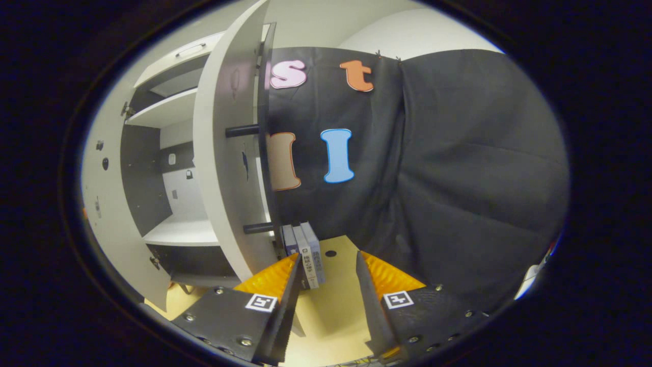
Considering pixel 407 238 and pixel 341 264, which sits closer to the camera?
pixel 341 264

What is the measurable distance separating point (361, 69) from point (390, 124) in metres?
0.25

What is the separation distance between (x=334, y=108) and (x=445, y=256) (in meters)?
0.58

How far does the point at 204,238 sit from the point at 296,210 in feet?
0.88

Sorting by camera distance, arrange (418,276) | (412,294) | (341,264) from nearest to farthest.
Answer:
(412,294)
(341,264)
(418,276)

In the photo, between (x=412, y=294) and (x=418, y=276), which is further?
(x=418, y=276)

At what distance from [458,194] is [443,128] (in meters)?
0.21

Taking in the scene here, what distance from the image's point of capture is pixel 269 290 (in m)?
0.08

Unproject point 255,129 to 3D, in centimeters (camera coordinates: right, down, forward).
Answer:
(-3.4, -3.2, 6.9)

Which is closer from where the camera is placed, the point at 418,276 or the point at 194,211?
the point at 194,211

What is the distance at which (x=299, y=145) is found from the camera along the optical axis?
0.41m

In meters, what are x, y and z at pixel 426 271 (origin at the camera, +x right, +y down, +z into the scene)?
(0.337, 0.325, 0.408)

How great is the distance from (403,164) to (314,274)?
1.437 ft

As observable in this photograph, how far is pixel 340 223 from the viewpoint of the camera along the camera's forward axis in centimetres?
49.4

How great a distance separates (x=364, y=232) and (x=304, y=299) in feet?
1.13

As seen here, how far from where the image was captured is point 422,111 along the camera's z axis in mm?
393

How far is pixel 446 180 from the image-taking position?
34.8 centimetres

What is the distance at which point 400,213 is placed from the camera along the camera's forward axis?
1.707 ft

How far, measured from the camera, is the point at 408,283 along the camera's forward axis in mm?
78

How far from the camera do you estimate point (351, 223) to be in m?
0.51

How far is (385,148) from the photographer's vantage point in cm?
46.3

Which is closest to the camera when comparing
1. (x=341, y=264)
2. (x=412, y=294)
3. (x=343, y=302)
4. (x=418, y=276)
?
(x=412, y=294)

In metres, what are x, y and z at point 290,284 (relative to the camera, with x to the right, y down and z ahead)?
(-0.024, 0.071, 0.086)
